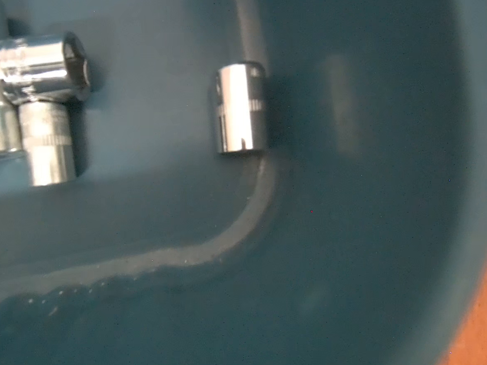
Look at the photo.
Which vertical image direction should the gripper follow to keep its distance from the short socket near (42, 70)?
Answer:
down
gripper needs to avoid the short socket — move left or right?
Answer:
right
